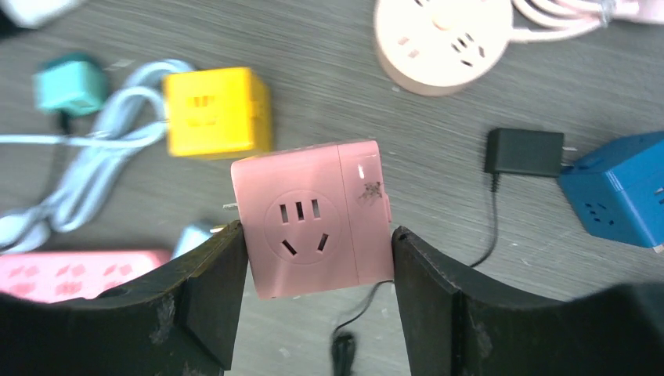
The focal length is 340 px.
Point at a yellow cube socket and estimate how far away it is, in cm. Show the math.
Location: (218, 98)
Edge pixels: (169, 118), (270, 109)
Size in the image = √((270 - 169)² + (118 - 109)²) = 101 px
Actual size ≈ 7.6 cm
Distance = focal length · actual size / size in the image = 340 · 7.6 / 101 = 25.6 cm
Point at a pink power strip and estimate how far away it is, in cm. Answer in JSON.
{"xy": [52, 277], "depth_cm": 27.8}
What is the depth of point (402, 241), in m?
0.13
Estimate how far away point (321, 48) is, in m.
0.29
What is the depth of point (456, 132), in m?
0.28
